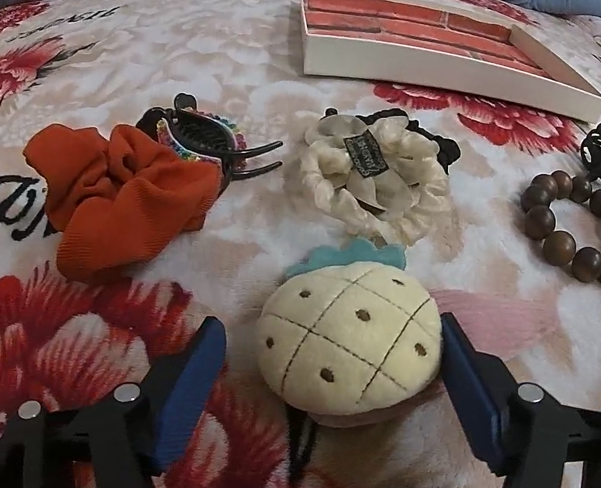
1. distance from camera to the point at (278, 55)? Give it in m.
~0.300 metres.
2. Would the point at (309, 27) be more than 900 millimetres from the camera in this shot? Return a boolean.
False
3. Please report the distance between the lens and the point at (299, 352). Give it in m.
~0.099 metres.
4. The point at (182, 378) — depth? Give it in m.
~0.086 metres.
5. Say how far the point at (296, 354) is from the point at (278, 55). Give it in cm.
~28.7 centimetres.
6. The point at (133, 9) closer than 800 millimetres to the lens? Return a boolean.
True
